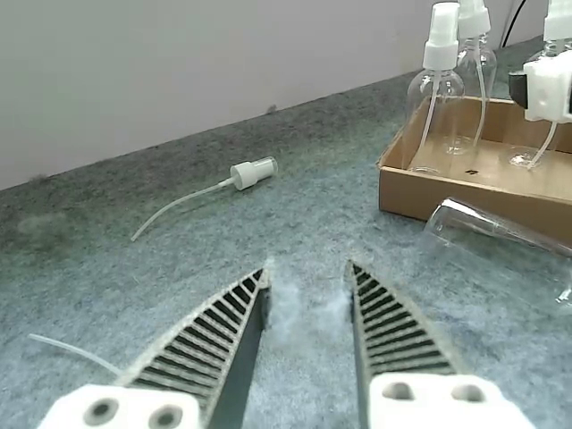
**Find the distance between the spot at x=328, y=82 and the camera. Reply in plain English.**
51.9 cm, roughly.

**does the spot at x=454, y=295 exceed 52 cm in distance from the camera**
Nope.

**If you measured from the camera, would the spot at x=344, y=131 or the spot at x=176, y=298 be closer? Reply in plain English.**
the spot at x=176, y=298

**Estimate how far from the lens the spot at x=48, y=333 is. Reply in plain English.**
The spot at x=48, y=333 sits about 26.3 cm away.

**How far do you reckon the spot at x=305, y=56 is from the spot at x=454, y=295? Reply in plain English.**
~34.3 cm

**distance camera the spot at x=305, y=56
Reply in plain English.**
Depth: 48.6 cm.

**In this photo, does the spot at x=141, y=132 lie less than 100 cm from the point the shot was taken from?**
Yep.

